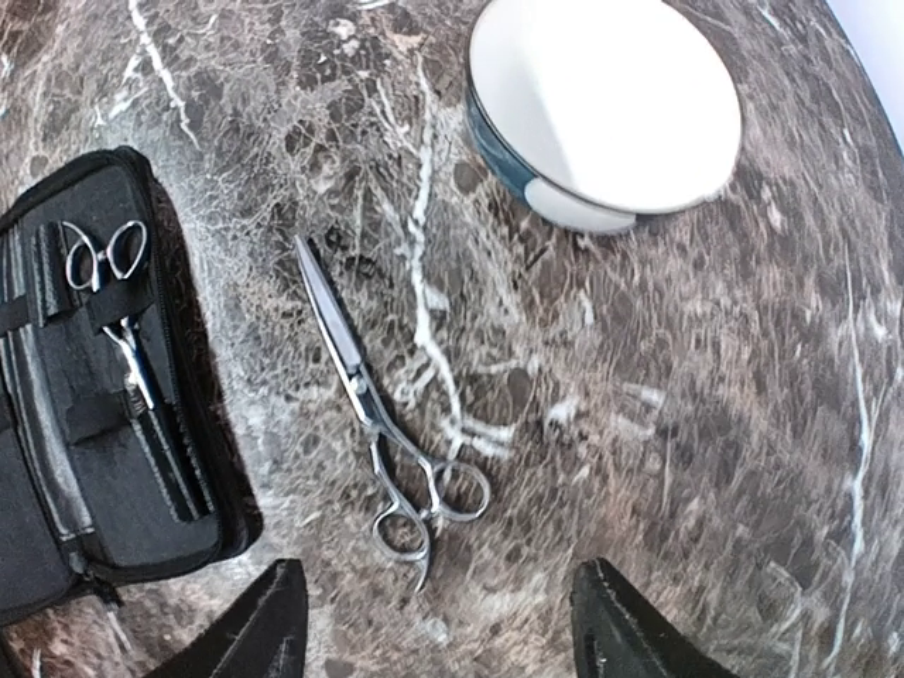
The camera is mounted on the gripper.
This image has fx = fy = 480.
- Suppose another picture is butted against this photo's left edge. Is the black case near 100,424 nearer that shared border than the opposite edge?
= yes
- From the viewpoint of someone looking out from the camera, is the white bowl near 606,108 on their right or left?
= right
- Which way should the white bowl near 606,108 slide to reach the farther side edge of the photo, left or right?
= left
